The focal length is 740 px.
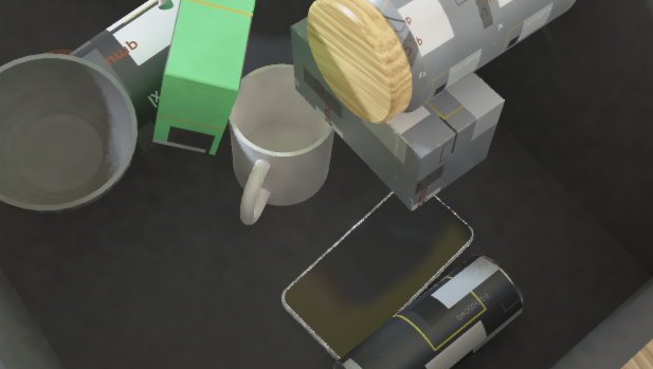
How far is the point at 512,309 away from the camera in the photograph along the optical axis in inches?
19.85

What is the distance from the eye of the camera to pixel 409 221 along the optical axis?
0.57m

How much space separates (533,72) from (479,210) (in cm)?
11.4

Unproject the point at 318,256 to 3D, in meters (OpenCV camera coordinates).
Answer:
(-0.006, 0.054, 0.558)

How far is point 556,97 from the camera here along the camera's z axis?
54.5 cm

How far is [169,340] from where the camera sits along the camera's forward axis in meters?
0.52

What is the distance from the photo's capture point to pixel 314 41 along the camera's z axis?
41.9 centimetres

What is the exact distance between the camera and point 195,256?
551 mm

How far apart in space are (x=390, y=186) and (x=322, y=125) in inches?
4.33

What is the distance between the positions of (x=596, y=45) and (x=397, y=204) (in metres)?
0.18

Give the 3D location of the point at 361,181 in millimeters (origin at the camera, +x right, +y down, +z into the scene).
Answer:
(28, -2, 588)

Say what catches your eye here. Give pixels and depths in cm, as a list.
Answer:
- can (428,340): 48.0 cm
- jar (436,15): 37.6 cm
- mug (276,130): 59.9 cm

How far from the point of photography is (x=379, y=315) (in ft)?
1.75

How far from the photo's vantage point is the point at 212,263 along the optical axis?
0.55 metres
